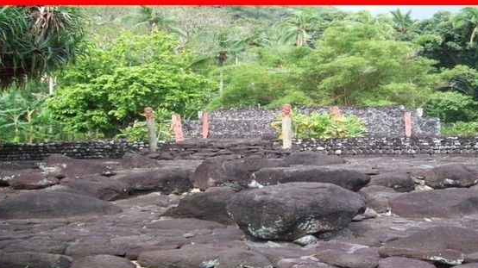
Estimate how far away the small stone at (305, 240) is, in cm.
675.0
